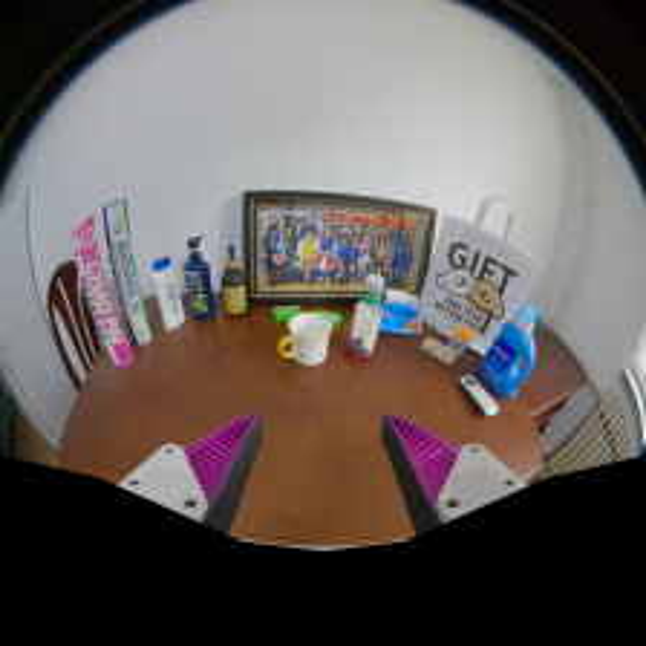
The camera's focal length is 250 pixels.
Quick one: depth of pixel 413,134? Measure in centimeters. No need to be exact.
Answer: 60 cm.
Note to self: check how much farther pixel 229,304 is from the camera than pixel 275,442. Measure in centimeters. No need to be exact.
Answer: 26 cm.
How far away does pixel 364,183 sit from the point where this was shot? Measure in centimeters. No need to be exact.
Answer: 69 cm.
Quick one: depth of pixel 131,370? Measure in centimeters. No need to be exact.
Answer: 47 cm.
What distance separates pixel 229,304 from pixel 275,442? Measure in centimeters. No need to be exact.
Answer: 41 cm.
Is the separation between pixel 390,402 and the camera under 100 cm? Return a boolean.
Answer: True
